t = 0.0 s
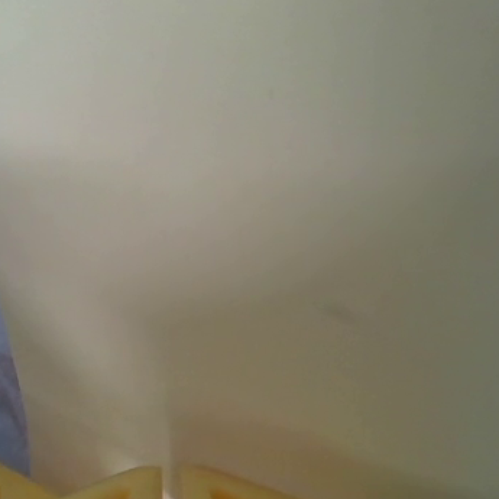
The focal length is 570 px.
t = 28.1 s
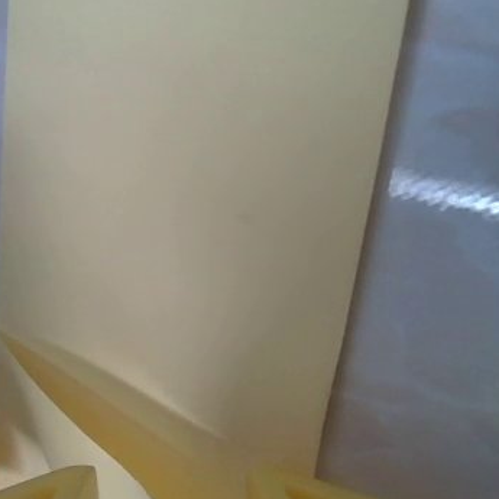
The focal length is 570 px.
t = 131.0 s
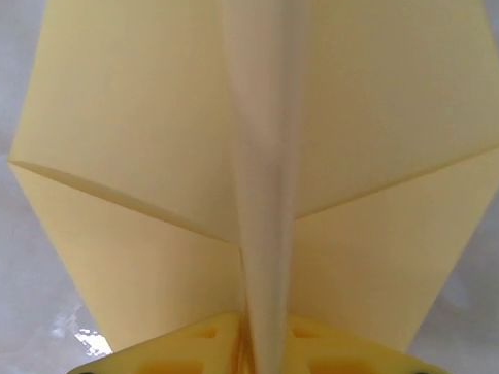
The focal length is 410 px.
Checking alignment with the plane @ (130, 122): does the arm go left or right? Left
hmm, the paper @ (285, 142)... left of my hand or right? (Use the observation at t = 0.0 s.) Right
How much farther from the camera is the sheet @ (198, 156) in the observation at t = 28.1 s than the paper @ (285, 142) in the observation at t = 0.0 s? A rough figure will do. 32 mm
